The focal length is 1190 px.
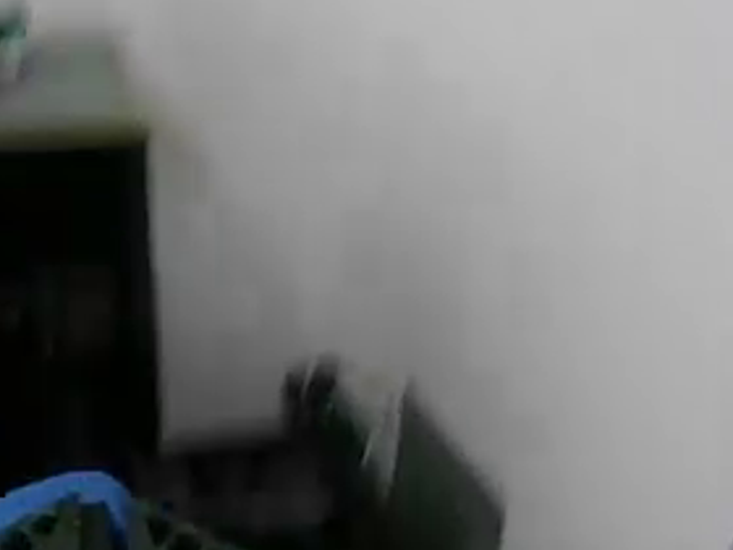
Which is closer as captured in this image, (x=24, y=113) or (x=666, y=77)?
(x=666, y=77)

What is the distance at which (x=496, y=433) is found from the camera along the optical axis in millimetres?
1179

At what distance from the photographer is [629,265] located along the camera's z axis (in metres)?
0.98

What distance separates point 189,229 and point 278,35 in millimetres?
391

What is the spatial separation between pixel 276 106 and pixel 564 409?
560 millimetres

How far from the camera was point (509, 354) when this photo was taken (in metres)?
1.14

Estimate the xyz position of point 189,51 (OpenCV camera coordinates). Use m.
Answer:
(-0.233, -0.297, 1.569)

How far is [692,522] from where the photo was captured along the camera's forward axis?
0.95 m

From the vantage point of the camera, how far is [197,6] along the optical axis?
1.54 metres

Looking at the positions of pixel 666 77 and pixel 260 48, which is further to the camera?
pixel 260 48

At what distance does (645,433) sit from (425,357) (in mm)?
332

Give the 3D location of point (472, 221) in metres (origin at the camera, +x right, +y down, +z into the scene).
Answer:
(0.099, -0.051, 1.158)

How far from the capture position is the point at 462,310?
1.20m

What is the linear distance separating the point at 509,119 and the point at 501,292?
0.16m

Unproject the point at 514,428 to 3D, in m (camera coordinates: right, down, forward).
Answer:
(0.138, 0.145, 1.149)

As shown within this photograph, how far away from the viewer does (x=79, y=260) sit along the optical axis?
1.35m

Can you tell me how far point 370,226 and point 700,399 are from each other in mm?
485

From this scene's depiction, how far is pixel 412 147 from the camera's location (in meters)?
1.22

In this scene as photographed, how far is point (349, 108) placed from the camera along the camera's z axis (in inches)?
51.53

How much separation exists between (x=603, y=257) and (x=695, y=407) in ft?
0.47
